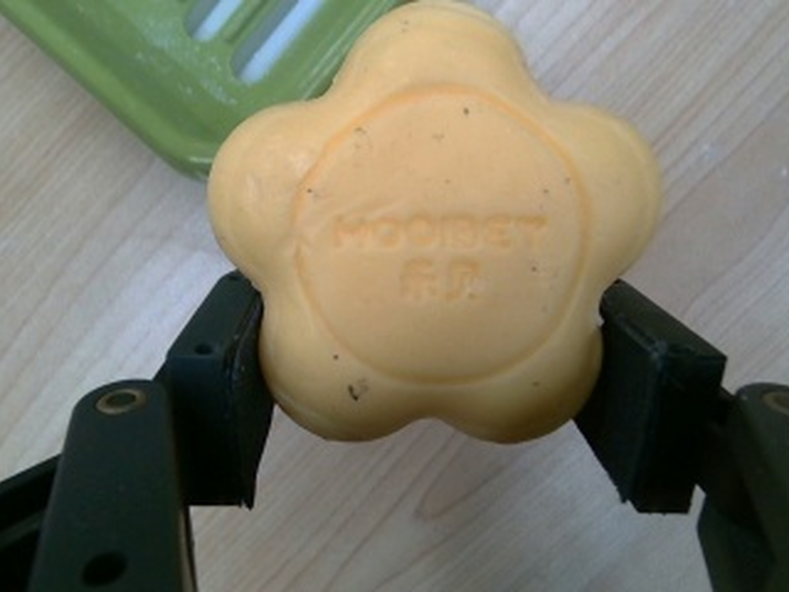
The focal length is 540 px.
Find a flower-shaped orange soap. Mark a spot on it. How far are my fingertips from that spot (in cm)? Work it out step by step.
Where the fingertips would meet: at (410, 305), depth ~ 11.2 cm
Flower-shaped orange soap: at (437, 201), depth ~ 5.8 cm
Forward = object depth - fingertip depth = 5.8 - 11.2 = -5.4 cm
Right of the fingertips ~ -0.2 cm
Down from the fingertips ~ -1.2 cm
Total distance = sqrt(forward**2 + right**2 + down**2) = sqrt((-5.4)**2 + (-0.2)**2 + (-1.2)**2) = 5.5 cm
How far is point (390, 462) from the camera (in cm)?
15.4
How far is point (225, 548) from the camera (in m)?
0.16
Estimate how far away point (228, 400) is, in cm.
6.7
